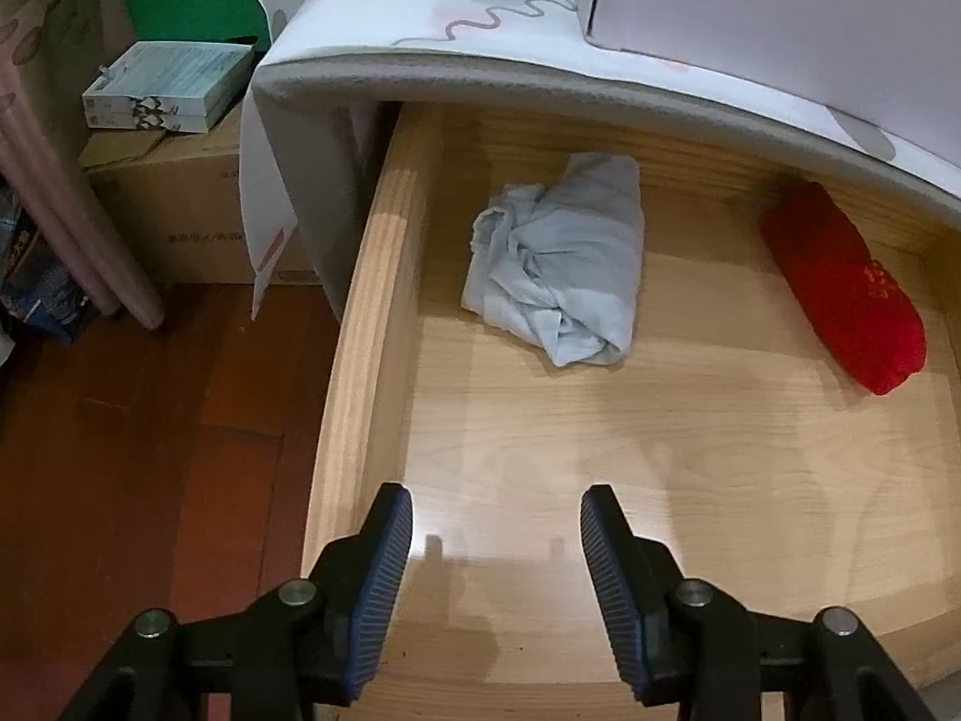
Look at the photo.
the crumpled grey-blue underwear seen at (x=560, y=262), width
[cm] -> 8.0 centimeters
Of the two, the cardboard carton seen at (x=174, y=204) and the crumpled grey-blue underwear seen at (x=560, y=262), which is closest to the camera? -> the crumpled grey-blue underwear
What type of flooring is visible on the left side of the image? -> Reddish-brown wooden flooring
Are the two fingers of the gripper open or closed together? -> The two gripper fingers are open, with a gap between them.
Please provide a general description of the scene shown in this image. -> Two black gripper fingers extend over a light wooden drawer that holds a bundle of pale grey fabric and a rolled red fabric item. To the left, a cardboard box with a smaller, pale box on top of it stands on a reddish-brown floor.
